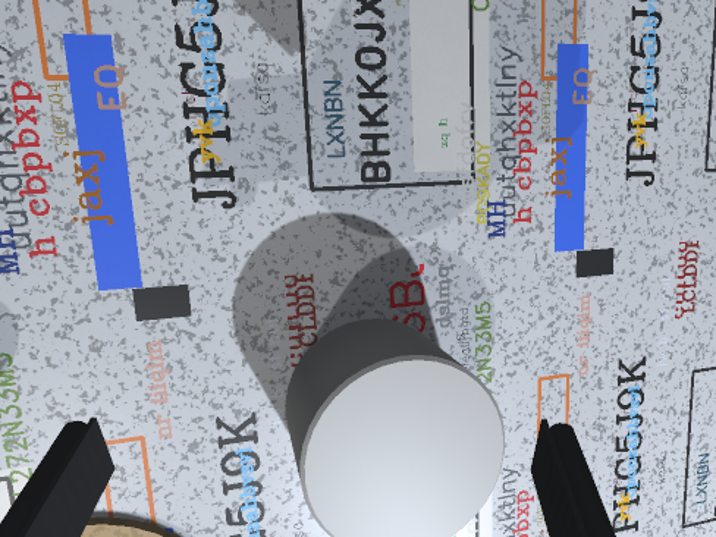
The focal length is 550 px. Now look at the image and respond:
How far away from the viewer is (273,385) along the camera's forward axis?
18.0 cm

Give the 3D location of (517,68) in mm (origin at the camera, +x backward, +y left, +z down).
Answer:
(-183, -53, -67)

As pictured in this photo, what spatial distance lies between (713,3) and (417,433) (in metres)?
0.186

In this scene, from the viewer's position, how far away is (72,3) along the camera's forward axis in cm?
15.3

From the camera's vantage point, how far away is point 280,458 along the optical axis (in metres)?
0.185

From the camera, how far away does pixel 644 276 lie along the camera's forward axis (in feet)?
0.676

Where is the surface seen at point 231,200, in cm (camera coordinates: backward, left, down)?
(-16.9, 3.9, -2.1)

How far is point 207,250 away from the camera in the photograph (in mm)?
170

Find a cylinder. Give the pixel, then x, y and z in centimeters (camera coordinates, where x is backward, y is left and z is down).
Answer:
(391, 437), at (-14.5, -0.9, 4.5)

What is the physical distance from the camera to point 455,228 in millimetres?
186

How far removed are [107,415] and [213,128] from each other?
0.093 metres

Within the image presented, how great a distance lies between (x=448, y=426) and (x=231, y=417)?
7.3cm

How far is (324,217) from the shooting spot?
17.6 cm

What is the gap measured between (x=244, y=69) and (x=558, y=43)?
10.5 cm

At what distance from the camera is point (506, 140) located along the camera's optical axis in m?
0.186
